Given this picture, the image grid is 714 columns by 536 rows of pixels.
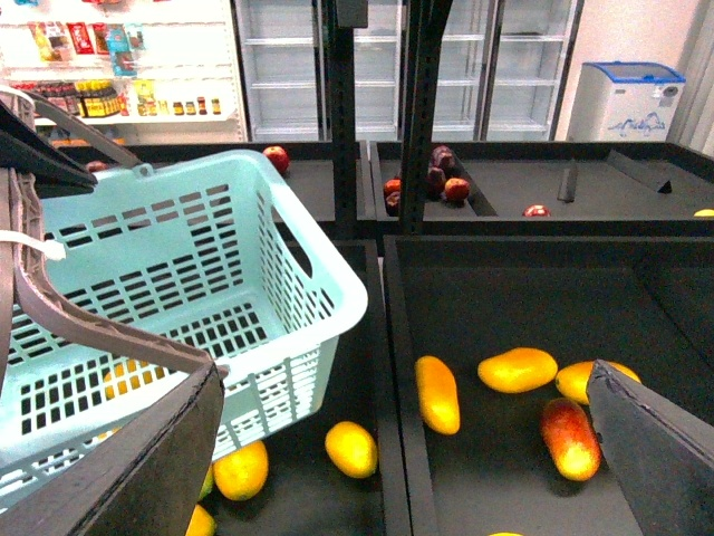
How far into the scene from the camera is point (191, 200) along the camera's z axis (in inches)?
19.66

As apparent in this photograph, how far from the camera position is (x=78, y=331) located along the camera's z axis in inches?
9.16

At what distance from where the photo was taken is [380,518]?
517mm

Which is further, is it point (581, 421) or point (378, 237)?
point (378, 237)

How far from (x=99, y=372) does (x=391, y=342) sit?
417 millimetres

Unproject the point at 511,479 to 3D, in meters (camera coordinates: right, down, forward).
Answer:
(0.194, 0.260, 0.557)

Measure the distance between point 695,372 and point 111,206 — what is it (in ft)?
2.856

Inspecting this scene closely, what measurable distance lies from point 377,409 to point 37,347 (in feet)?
1.398

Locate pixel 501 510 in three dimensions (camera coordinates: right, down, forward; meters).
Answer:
(0.171, 0.282, 0.524)

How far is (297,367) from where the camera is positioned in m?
0.359

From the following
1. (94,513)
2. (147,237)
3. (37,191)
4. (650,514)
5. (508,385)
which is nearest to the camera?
(94,513)

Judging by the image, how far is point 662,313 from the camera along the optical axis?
33.04 inches

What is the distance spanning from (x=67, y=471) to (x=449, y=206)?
1297mm

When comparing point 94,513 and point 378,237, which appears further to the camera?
point 378,237

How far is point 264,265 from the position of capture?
0.571 m

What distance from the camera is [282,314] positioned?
0.552 meters

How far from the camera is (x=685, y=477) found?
75 mm
